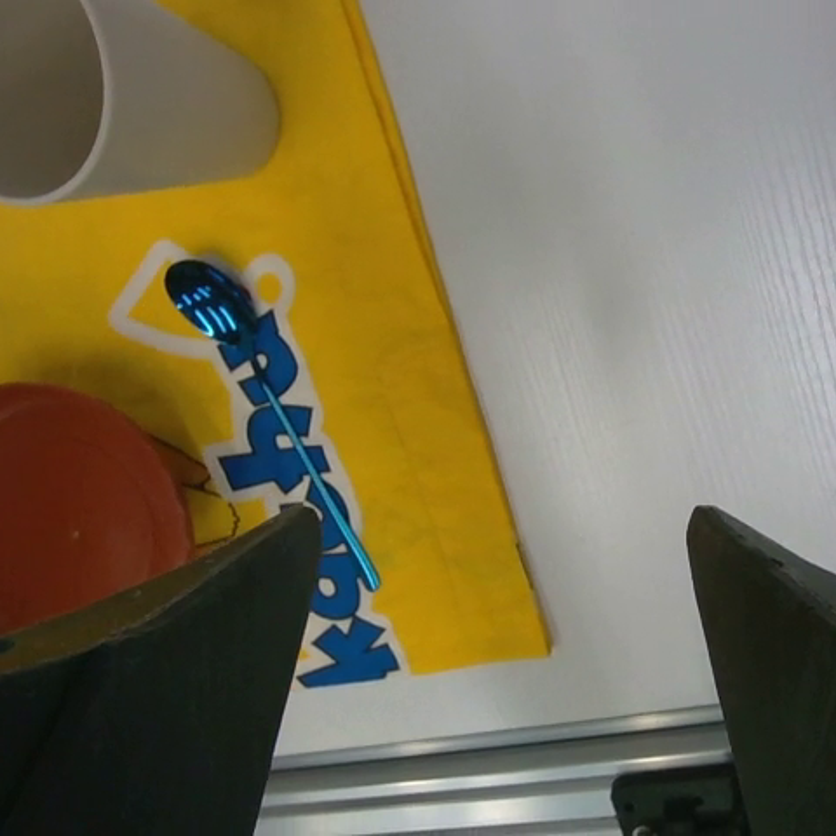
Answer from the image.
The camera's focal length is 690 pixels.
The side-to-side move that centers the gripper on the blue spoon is 0.16 m to the left.
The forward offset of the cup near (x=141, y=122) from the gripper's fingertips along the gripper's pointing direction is 0.15 m.
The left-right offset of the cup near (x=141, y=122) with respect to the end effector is 0.13 m to the left.
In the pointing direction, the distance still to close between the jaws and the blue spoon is 0.20 m.
